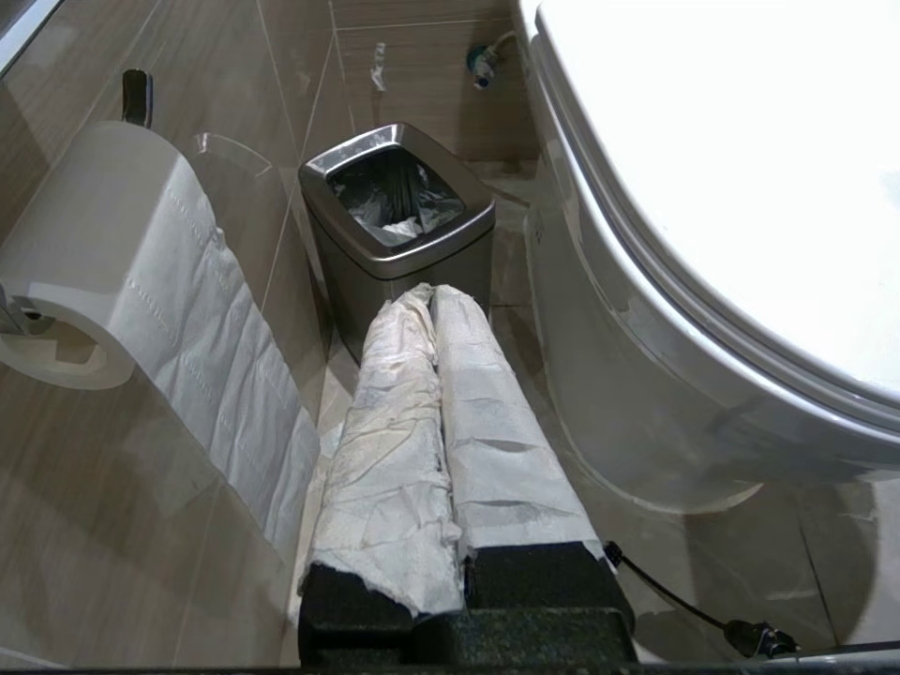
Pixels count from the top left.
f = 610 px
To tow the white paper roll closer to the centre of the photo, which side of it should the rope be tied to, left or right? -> right
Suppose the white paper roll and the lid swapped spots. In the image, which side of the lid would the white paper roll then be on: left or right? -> right
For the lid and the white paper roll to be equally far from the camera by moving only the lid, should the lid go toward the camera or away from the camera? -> toward the camera
